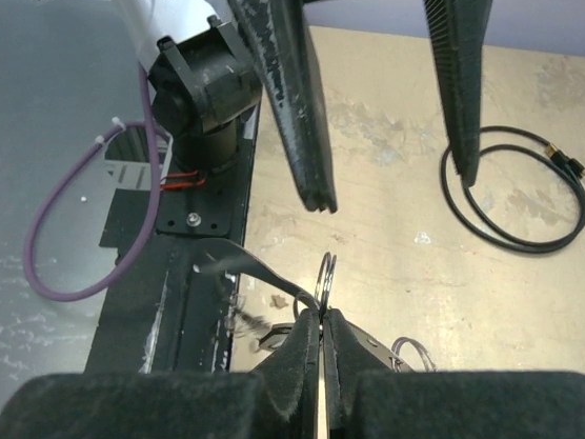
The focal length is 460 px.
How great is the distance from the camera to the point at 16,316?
39.1 cm

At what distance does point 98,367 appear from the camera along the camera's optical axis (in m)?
0.372

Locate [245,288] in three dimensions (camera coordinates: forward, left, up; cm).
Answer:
(42.2, 4.2, -6.3)

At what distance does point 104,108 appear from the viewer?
51.8 cm

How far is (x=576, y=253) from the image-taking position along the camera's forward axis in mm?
460

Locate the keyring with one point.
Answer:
(255, 268)

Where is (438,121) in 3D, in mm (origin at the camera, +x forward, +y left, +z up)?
(551, -180, 121)

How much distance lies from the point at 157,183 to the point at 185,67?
0.309 ft

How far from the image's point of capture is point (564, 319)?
41.8 cm

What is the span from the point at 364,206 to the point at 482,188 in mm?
141

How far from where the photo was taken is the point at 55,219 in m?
0.442

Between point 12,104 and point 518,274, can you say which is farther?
point 12,104

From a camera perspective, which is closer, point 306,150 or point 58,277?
point 306,150

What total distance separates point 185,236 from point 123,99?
0.643ft

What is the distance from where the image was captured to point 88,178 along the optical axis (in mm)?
468

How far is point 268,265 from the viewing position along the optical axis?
1.428 ft

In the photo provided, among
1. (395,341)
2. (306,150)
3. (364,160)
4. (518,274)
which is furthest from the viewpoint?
(364,160)
